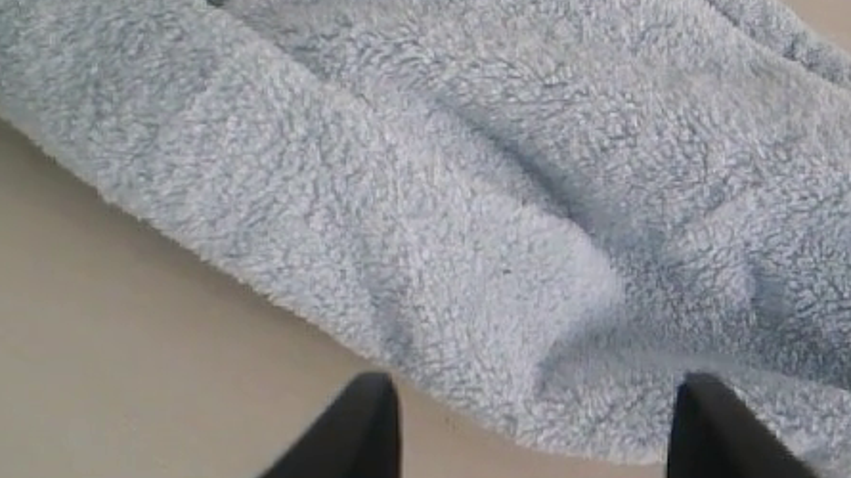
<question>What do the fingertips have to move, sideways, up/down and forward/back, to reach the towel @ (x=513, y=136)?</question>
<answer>left by 0.6 cm, up by 0.4 cm, forward by 12.3 cm</answer>
